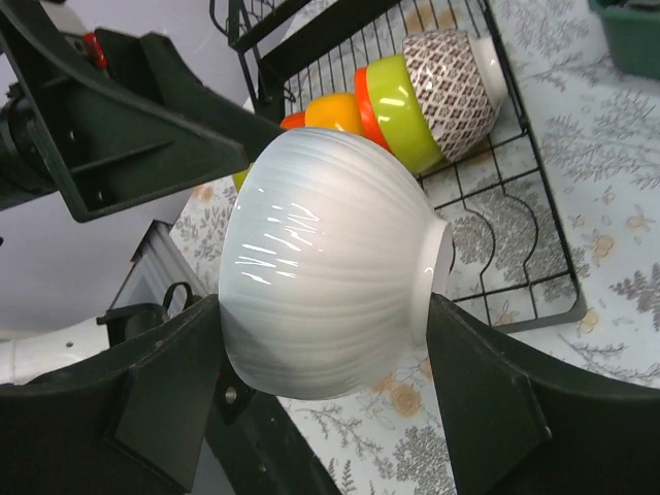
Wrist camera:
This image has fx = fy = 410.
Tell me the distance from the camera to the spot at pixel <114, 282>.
0.767 meters
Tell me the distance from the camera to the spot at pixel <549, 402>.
0.065 meters
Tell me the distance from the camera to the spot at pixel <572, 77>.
0.355 meters
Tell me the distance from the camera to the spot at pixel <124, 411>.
0.074 meters
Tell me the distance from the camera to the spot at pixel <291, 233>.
0.129 meters
